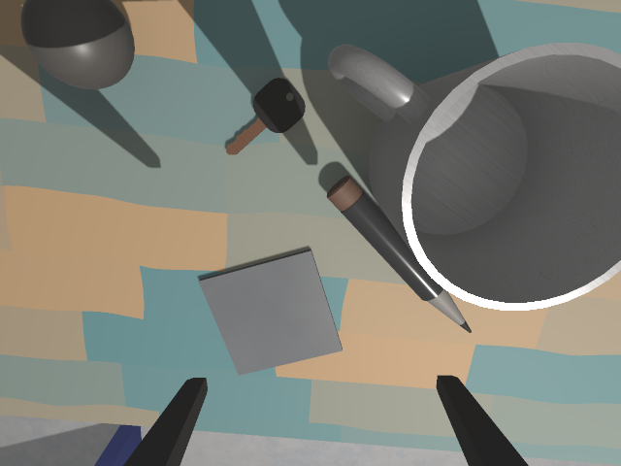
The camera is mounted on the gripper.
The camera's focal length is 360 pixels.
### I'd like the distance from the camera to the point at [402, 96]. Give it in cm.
roughly 11.2 cm

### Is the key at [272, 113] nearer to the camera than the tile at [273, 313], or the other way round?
the key

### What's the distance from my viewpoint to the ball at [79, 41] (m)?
roughly 0.139 m

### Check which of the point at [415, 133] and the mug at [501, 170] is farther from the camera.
the mug at [501, 170]

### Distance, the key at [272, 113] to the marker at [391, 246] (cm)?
roughly 9.2 cm

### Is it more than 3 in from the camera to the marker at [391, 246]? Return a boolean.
true

